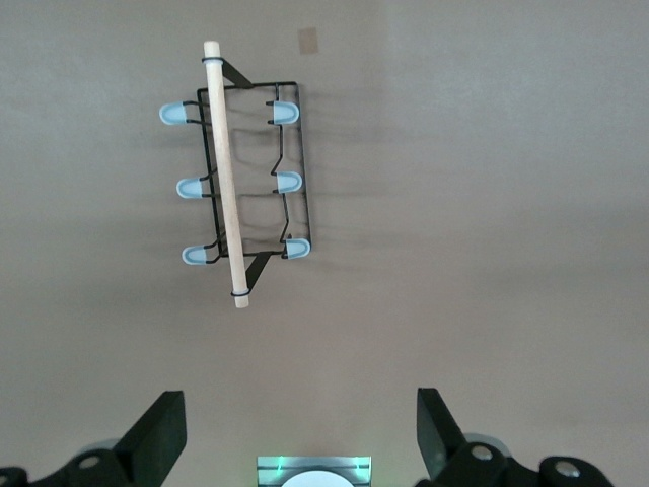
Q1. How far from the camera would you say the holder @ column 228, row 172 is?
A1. 36.3 cm

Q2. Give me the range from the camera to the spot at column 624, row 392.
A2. 63.3 cm

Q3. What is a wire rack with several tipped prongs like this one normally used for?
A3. It is normally used for holding or drying items such as cups, glasses or bottles.

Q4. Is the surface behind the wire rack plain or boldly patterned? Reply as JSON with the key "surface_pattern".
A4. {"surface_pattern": "plain"}

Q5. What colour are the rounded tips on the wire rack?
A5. The rounded tips are light blue.

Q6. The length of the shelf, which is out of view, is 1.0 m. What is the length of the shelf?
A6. The shelf is 1.0 m long.

